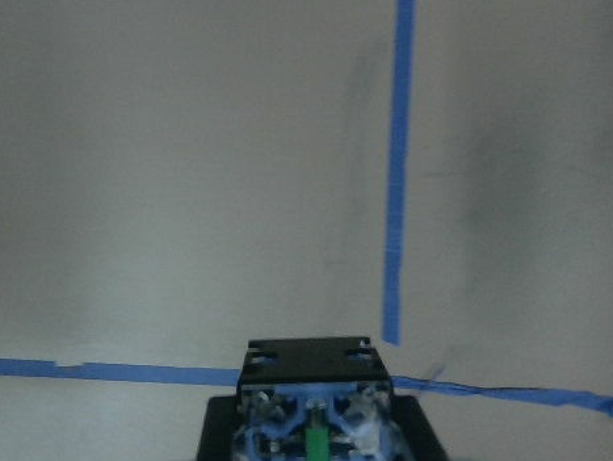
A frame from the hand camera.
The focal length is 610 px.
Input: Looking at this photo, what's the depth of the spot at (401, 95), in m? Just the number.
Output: 0.331
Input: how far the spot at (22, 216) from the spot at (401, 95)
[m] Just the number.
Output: 0.219
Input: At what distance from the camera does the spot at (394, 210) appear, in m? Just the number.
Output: 0.338
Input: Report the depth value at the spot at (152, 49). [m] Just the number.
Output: 0.323
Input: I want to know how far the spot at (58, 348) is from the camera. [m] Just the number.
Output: 0.339
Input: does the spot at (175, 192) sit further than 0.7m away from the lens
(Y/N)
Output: N
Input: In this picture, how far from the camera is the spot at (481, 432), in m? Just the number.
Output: 0.355
